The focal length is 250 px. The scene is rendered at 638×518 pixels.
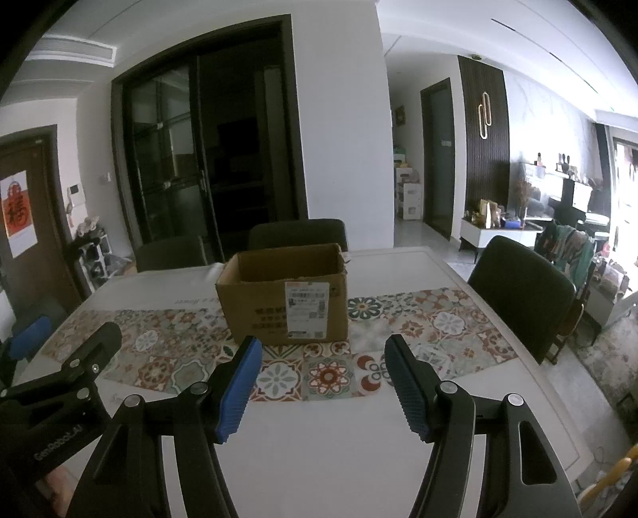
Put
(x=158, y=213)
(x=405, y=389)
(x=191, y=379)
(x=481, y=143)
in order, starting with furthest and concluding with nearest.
(x=481, y=143) > (x=158, y=213) > (x=191, y=379) > (x=405, y=389)

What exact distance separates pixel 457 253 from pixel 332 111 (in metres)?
2.074

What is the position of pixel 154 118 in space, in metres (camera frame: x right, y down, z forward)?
(-1.337, -1.240, 1.312)

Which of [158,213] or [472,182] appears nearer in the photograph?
[158,213]

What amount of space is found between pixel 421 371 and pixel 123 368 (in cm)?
62.6

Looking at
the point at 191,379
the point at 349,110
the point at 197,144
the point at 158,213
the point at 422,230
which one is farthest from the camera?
the point at 422,230

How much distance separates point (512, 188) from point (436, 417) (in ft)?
10.806

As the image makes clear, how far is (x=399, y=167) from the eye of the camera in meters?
3.484

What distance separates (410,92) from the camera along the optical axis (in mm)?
2856

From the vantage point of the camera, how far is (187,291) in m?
0.710

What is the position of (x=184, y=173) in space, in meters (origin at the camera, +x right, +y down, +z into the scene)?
(-1.059, -0.779, 1.561)

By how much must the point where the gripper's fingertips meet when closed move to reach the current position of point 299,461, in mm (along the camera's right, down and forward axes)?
(-33, 219, 134)

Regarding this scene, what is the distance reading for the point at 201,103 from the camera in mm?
1340

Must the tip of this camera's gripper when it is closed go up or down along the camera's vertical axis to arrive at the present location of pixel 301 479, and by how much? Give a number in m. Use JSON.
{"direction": "down", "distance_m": 0.231}

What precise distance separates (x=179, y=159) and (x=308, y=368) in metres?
1.856

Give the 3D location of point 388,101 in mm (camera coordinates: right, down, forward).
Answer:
(436, -1139, 1284)

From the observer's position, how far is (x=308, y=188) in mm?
1551

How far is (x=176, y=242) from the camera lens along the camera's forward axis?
2.948 ft

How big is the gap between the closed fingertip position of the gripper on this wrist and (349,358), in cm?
33.4

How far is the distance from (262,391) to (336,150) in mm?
1468

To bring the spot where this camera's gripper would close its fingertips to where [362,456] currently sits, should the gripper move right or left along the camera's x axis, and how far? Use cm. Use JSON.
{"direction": "right", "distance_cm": 5.3}

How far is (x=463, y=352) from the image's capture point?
0.405 metres

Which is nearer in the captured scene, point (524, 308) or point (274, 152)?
point (524, 308)

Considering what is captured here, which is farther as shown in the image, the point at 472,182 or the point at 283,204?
the point at 472,182

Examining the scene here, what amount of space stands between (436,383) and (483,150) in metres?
2.971

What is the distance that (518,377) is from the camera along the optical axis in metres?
0.318

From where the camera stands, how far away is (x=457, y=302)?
551mm
